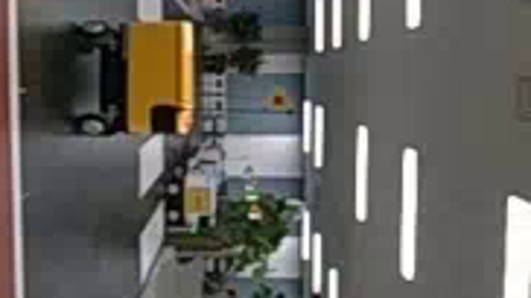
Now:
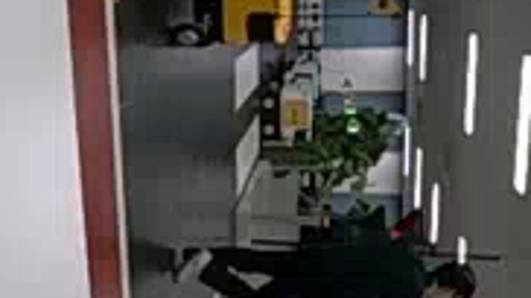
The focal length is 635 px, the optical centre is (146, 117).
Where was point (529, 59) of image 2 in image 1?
[411, 153]
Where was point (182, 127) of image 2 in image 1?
[86, 215]
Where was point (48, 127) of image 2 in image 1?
out of view
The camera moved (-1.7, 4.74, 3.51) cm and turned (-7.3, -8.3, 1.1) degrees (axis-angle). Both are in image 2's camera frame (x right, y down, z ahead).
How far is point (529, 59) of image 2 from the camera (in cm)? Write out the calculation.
Match in image 1: (411, 153)
Lens distortion: small
Corrected for the turn = (411, 153) rotated by (7.3, 8.3, -1.1) degrees = (527, 65)
Parallax in y = 65 - 59 = 6 px, too small to triangulate
Depth ≈ 561.3 cm
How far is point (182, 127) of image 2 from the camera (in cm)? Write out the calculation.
Match in image 1: (86, 215)
Lens distortion: small
Corrected for the turn = (86, 215) rotated by (7.3, 8.3, -1.1) degrees = (180, 133)
Parallax in y = 133 - 127 = 6 px, too small to triangulate
Depth ≈ 451.6 cm
